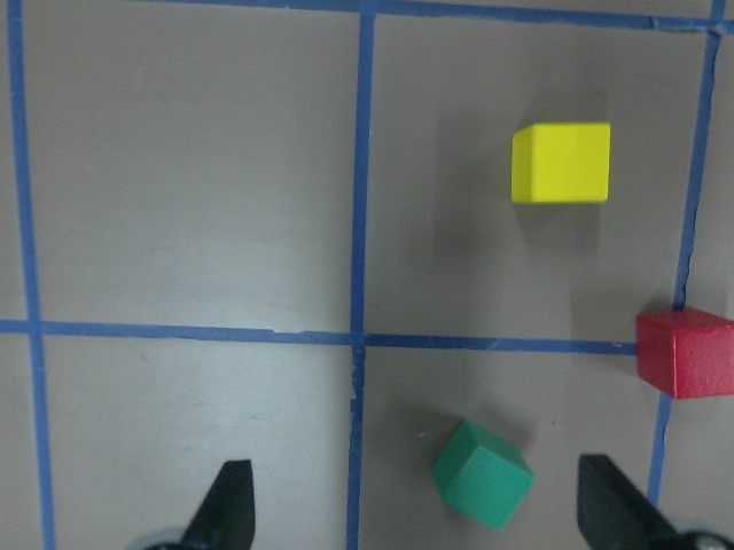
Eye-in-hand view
(1) Camera's view: is rightward or leftward the way to push the red block at <684, 346> so it ends up touching the green cube at <483, 474>?
Solution: Leftward
(2) Would cropping away the left half of this picture keep the red block at <684, 346> in view?
Solution: Yes
(3) Trimming the image upward from its lower edge, which of the red block at <684, 346> or the yellow cube at <559, 157> is the last to be trimmed off?
Solution: The yellow cube
(4) After mirroring the image top-to-bottom, which would appear higher, the red block at <684, 346> or the green cube at <483, 474>?
Solution: The green cube
(5) If you cut the photo in half but wanted to keep the yellow cube at <559, 157>, which half would you keep, right or left?
Solution: Right
(6) Would it be wrong to say the yellow cube at <559, 157> is in the right half of the picture?
Solution: No
